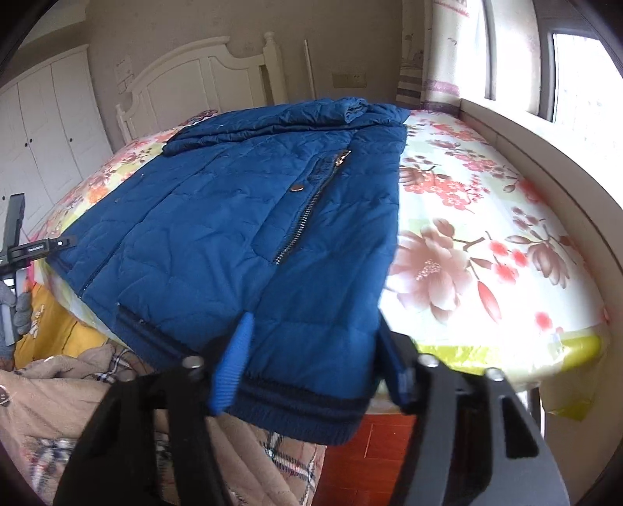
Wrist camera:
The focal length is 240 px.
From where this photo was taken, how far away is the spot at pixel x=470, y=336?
Around 11.4 cm.

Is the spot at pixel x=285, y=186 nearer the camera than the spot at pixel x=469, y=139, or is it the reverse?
The spot at pixel x=285, y=186.

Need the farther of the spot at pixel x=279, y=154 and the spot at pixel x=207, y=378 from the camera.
The spot at pixel x=279, y=154.

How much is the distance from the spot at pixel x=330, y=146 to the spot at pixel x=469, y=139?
Around 29.2 cm.

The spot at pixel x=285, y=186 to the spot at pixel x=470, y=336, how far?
Around 19.7 cm.

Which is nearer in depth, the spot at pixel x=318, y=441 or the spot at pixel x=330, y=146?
The spot at pixel x=318, y=441.

